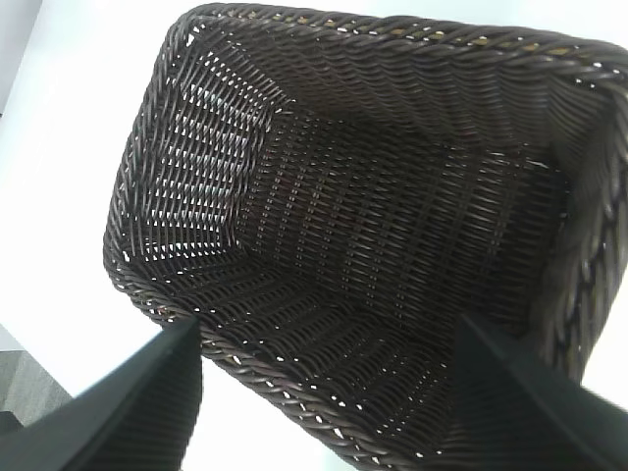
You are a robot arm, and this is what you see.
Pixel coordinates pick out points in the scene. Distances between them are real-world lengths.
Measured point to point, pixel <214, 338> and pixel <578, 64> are 0.210 metres apart.
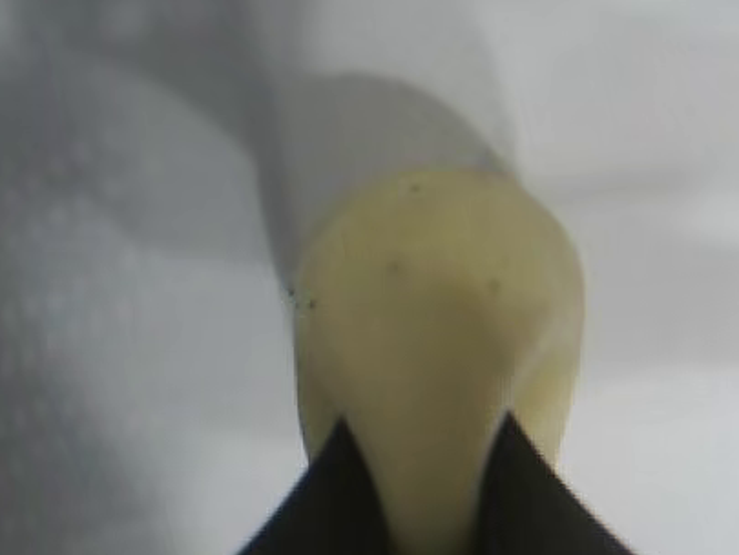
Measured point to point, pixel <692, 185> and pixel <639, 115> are 0.015 metres apart.
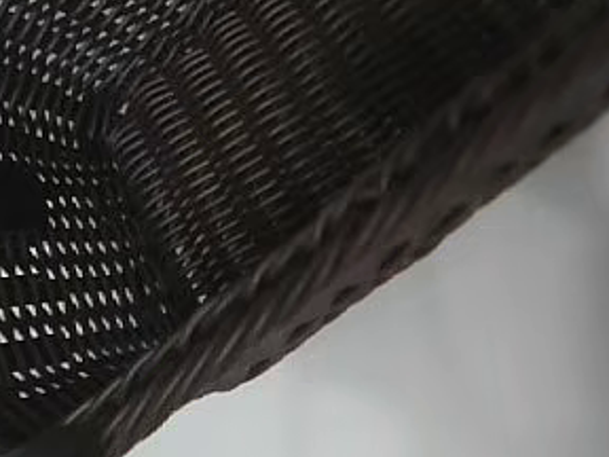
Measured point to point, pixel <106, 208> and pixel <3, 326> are 0.066 metres apart.
